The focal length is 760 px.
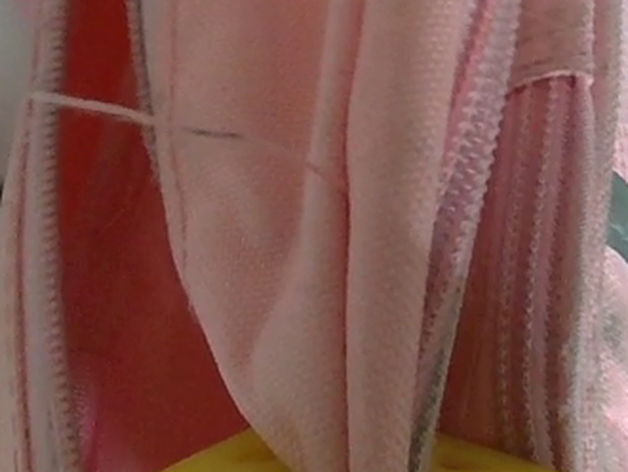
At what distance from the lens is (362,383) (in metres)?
0.07

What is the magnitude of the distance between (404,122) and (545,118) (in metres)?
0.02

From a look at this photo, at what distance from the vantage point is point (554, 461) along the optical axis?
0.263 ft

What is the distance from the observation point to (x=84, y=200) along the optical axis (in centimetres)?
13.4

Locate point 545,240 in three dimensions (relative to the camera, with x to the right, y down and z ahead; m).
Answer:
(0.025, 0.000, 0.082)

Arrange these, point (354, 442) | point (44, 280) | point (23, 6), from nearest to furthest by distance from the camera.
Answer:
1. point (354, 442)
2. point (44, 280)
3. point (23, 6)

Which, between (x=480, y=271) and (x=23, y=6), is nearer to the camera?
(x=480, y=271)

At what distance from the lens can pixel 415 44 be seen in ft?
0.24

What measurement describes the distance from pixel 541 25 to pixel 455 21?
0.052ft

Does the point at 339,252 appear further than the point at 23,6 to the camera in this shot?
No

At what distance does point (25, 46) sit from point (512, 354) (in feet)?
0.39

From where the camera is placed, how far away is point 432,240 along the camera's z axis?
7.3 cm

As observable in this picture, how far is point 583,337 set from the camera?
80 millimetres

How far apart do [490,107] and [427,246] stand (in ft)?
0.06

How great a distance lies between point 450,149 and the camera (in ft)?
0.25

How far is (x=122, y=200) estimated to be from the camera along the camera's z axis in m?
0.14

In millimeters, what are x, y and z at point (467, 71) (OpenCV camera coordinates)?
(16, -17, 77)

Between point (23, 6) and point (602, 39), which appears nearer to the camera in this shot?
point (602, 39)

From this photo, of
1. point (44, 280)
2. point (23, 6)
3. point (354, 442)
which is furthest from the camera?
point (23, 6)

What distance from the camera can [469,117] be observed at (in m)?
0.08

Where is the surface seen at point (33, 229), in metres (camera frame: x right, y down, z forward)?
(-0.047, -0.001, 0.127)

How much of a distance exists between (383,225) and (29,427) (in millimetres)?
80
